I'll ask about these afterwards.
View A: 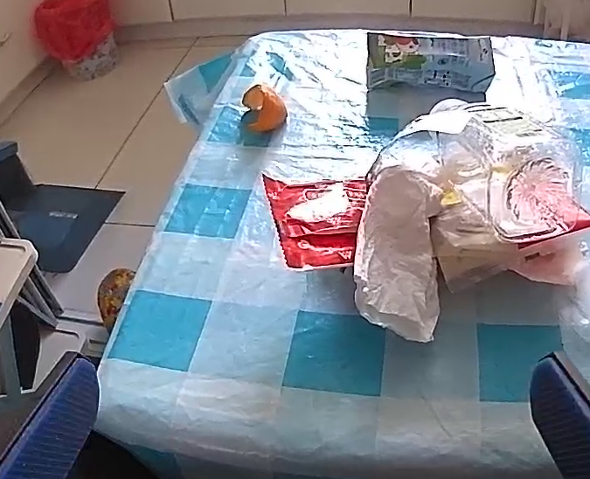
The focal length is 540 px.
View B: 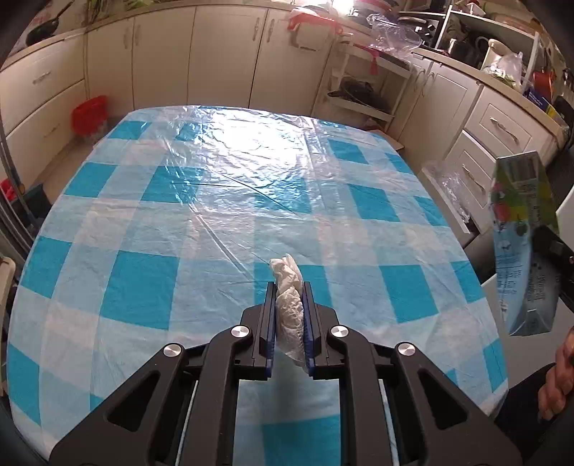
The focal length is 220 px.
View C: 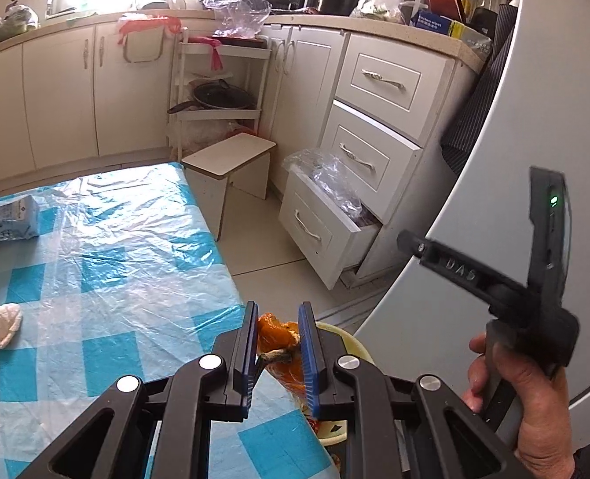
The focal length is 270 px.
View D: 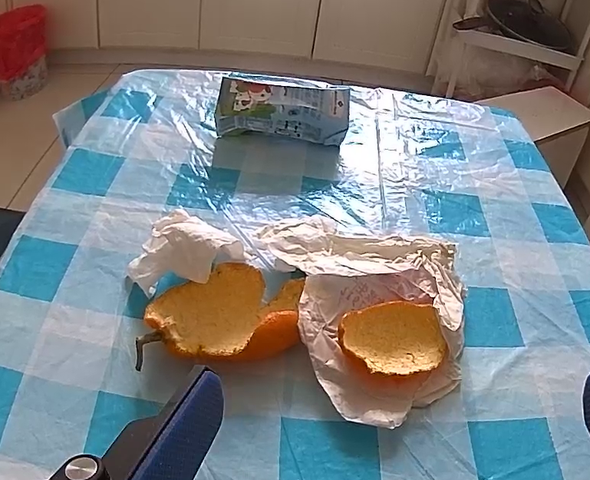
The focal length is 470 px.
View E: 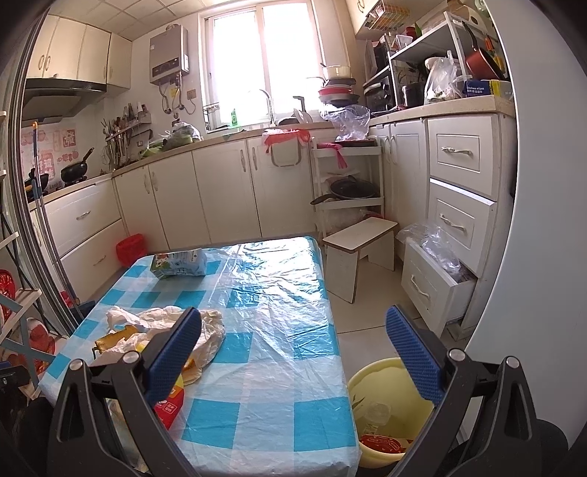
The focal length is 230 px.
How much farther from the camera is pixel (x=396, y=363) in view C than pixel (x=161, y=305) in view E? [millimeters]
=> 143
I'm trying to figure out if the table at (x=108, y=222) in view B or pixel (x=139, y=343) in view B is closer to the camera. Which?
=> pixel (x=139, y=343) in view B
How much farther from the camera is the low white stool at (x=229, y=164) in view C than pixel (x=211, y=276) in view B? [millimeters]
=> 667
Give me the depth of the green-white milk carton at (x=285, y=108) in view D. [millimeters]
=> 418
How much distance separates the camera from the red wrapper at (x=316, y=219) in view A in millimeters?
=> 315
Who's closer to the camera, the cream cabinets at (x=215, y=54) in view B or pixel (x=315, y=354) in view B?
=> pixel (x=315, y=354) in view B
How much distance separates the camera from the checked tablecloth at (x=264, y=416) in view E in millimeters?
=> 169
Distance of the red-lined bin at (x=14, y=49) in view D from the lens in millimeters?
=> 1189
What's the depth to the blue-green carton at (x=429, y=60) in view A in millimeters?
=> 475
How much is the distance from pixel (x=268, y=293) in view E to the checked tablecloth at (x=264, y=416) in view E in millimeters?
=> 217
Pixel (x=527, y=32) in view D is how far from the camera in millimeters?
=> 1085
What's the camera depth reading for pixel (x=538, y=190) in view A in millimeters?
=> 283
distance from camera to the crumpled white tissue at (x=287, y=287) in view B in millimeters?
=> 112
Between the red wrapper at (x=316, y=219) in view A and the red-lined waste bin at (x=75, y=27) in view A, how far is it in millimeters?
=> 1378
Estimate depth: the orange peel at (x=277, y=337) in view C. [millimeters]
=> 108
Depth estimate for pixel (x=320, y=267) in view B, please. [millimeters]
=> 171
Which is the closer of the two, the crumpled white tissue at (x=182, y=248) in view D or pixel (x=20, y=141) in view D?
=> crumpled white tissue at (x=182, y=248) in view D
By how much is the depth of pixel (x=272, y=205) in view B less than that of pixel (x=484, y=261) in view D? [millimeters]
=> 153
